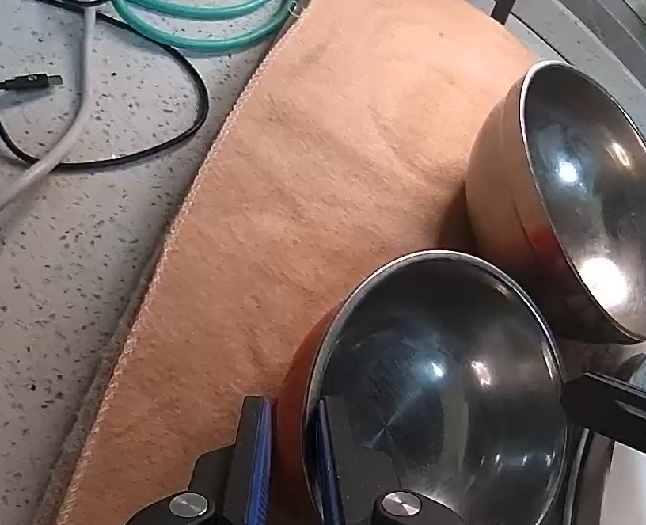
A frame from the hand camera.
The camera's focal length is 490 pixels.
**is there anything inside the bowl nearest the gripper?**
No, it looks empty apart from the gripper finger reaching in.

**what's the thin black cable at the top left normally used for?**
charging or connecting devices

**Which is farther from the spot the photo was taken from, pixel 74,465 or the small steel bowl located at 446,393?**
the small steel bowl located at 446,393

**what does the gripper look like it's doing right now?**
It seems to be grasping a metal bowl by its rim, probably to pick it up or put it down.

